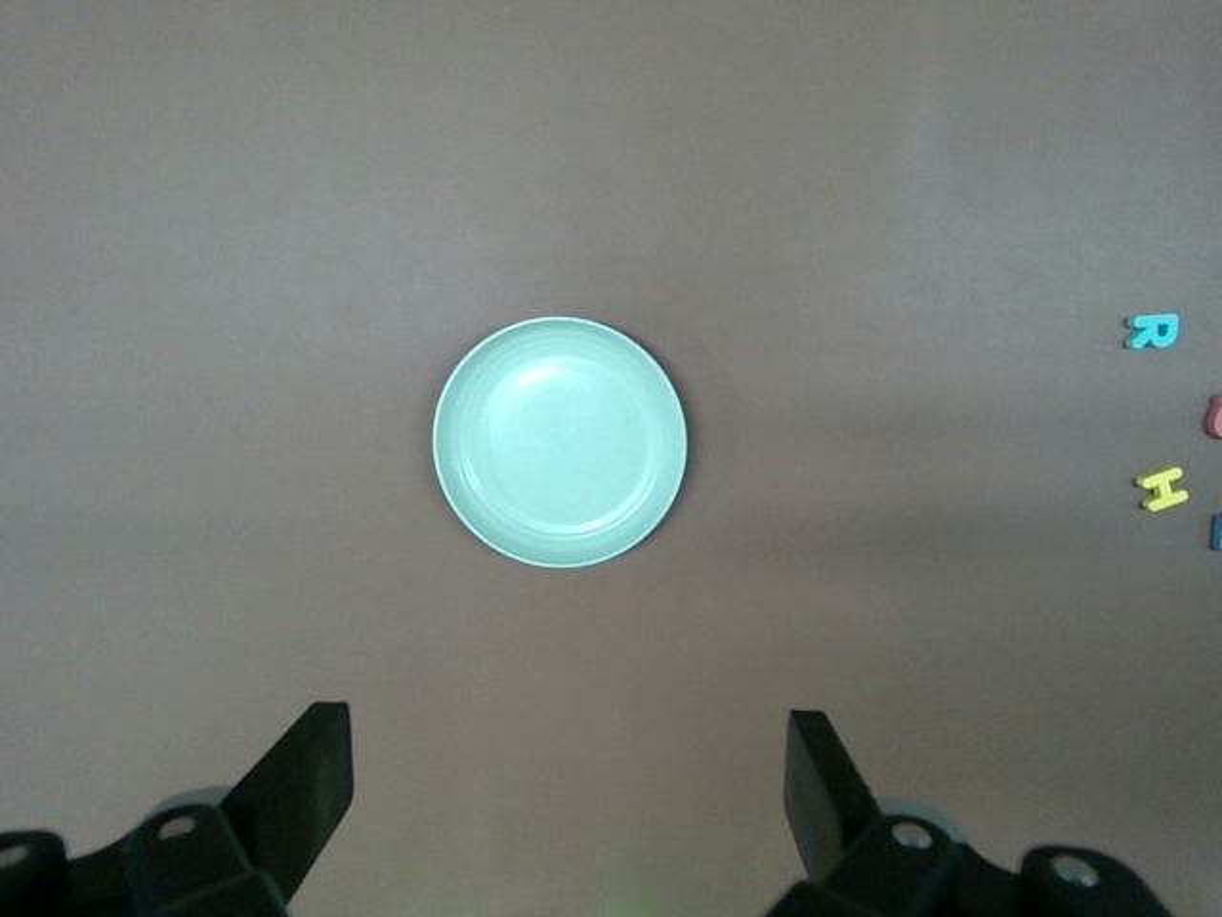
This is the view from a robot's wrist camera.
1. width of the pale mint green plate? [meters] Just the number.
0.199
